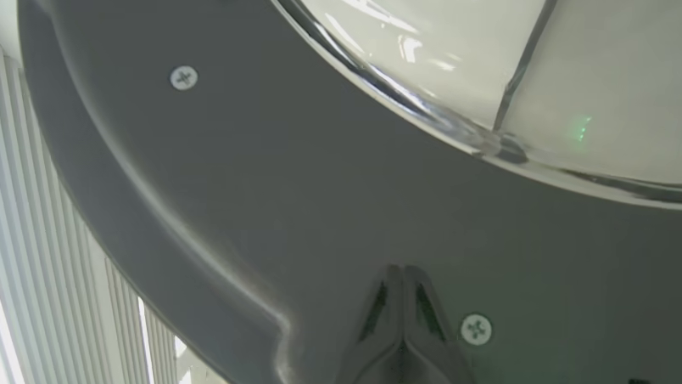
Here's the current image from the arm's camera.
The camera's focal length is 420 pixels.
Looking through the camera, the point at <239, 205> is about 0.116 m away.
The real-world distance between the point at <295, 180> and the point at <129, 144> is approximately 0.048 m.
The distance between the lens and the point at <131, 38> is 0.135 m.
From the viewpoint of this photo, the point at <129, 144> is 0.123 m away.
From where the picture was taken, the point at <295, 180> is about 0.115 m away.
The point at <239, 205> and the point at <332, 196> are 0.025 m apart.
The segment joining the point at <131, 38> and the point at <192, 163> has a length of 0.047 m.
